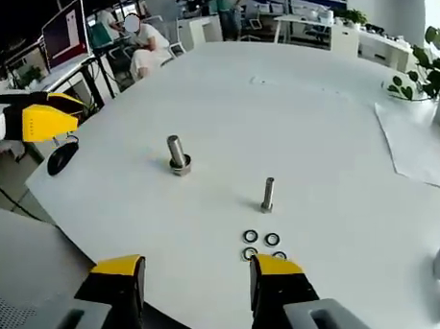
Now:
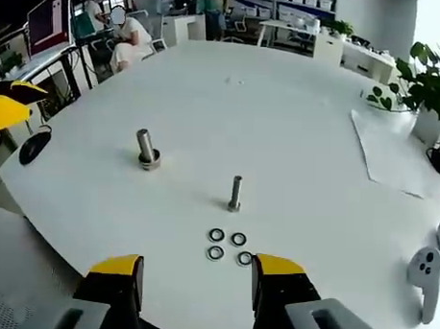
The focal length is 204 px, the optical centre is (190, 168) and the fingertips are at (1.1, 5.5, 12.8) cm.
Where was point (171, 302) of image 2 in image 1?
[204, 304]
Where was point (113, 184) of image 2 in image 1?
[145, 191]
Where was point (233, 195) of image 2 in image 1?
[266, 196]
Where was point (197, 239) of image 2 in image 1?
[230, 241]
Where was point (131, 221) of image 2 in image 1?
[163, 226]
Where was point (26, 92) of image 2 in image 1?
[62, 103]
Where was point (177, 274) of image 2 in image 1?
[210, 276]
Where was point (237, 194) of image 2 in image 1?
[270, 195]
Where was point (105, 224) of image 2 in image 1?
[137, 230]
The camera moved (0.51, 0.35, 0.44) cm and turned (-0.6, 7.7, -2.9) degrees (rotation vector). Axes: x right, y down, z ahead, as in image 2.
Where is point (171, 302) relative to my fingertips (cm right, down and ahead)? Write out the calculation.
Same point in image 1: (204, 304)
Lens distortion: too large to triangulate
Depth ≈ 18.6 cm
Right of the camera ≈ -2.0 cm
Down from the camera ≈ 14.7 cm
From the fingertips = (right, down, depth) − fingertips = (-2.0, 14.7, 18.6) − (1.1, 5.5, 12.8) = (-3.1, 9.2, 5.8) cm
If I closed now, would that point be between the fingertips? no
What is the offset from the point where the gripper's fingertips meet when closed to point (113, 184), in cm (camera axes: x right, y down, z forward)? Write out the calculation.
Same point in image 1: (145, 191)
Lens distortion: small
Corrected for the turn = (145, 191) rotated by (0.6, -7.7, 2.9) degrees = (114, 187)
Parallax in y = 187 − 184 = 3 px, too small to triangulate
Depth ≈ 31.2 cm
Right of the camera ≈ -12.3 cm
Down from the camera ≈ 2.7 cm
From the fingertips = (right, down, depth) − fingertips = (-12.3, 2.7, 31.2) − (1.1, 5.5, 12.8) = (-13.4, -2.8, 18.4) cm
If I closed now, would that point be between the fingertips? no
